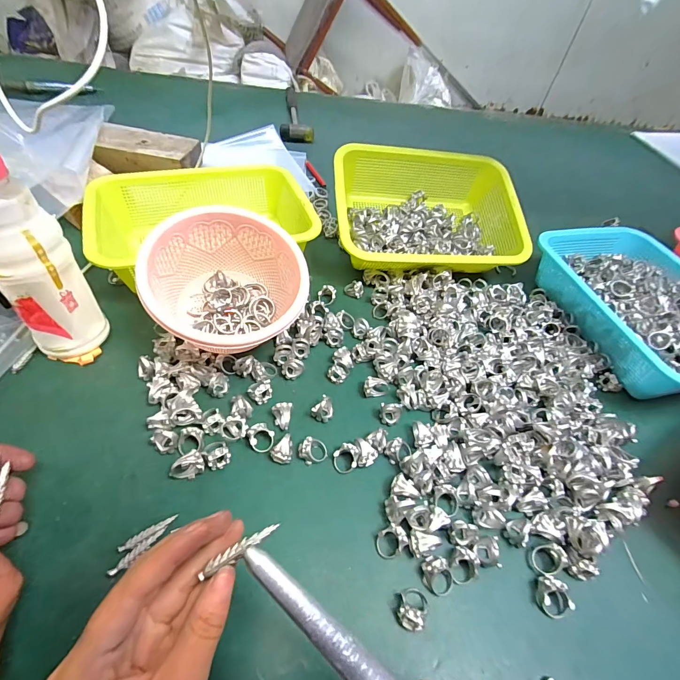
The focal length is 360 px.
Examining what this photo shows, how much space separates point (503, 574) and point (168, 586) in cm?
25.7

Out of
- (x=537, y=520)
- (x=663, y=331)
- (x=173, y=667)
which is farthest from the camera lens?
(x=663, y=331)

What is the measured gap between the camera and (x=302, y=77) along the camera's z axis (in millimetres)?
1503

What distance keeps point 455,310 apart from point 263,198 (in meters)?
0.351

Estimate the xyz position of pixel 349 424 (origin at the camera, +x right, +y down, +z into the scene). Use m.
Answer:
(0.009, 0.086, 0.364)

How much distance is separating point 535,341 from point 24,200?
529mm

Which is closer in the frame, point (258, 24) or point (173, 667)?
point (173, 667)

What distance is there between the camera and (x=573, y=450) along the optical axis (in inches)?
13.97

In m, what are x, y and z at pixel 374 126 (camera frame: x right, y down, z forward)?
(0.095, -0.595, 0.997)

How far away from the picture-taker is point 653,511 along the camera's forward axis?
33.3 cm

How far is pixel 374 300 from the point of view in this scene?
48.0cm

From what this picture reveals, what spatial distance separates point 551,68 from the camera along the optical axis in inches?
70.83

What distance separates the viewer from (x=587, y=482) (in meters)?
0.330

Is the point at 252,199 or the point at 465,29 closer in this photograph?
the point at 252,199

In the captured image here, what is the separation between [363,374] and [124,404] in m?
0.245

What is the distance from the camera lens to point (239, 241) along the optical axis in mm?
391

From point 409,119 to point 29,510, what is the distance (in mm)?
1140

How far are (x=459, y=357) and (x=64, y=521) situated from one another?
1.323ft

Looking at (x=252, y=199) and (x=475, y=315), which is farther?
(x=252, y=199)

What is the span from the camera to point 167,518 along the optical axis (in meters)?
0.289

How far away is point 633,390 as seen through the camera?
16.33 inches

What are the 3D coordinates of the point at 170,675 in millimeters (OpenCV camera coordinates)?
(-67, 133, 142)

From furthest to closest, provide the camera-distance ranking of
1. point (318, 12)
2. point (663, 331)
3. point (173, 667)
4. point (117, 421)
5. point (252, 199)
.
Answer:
point (318, 12) → point (252, 199) → point (663, 331) → point (117, 421) → point (173, 667)
